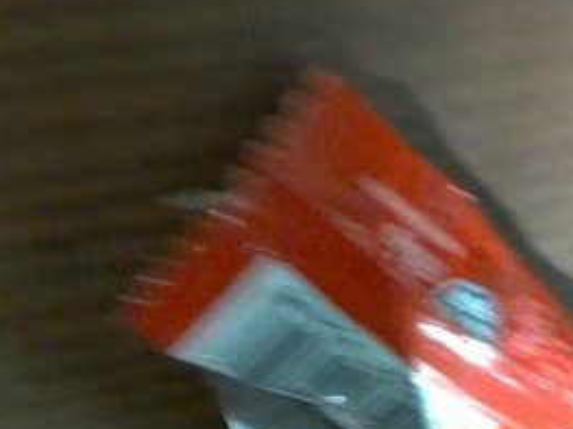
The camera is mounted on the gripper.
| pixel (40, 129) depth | 0.072m |
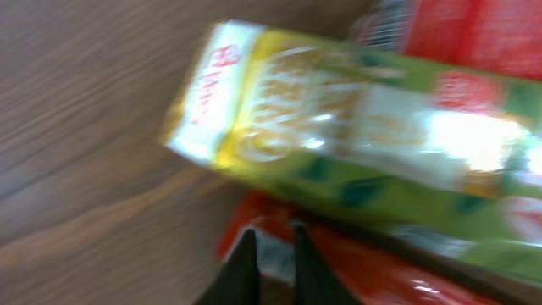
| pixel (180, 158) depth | 0.141m |
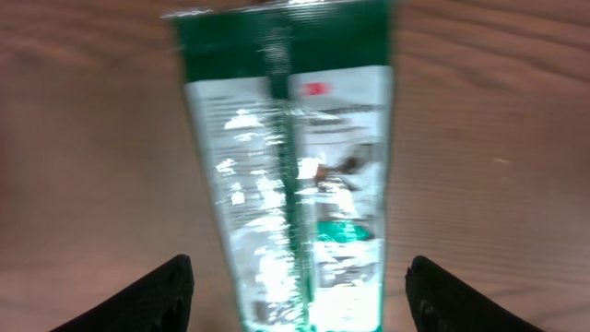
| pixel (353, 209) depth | 0.230m |
